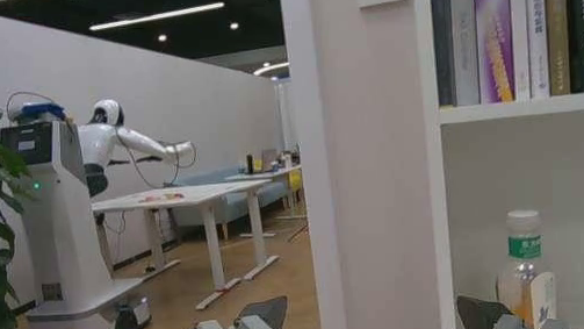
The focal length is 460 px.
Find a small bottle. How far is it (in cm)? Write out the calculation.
Position in the image: (525, 264)
Opposite edges: (506, 264), (546, 271)
Size in pixels = sqrt((546 - 506)**2 + (271 - 264)**2) = 41 px
Real size ~ 5.0 cm
Distance = focal length * real size / size in pixels = 460 * 5.0 / 41 = 56.1 cm
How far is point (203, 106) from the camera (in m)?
5.868
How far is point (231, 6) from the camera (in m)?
6.546
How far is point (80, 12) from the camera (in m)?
6.319
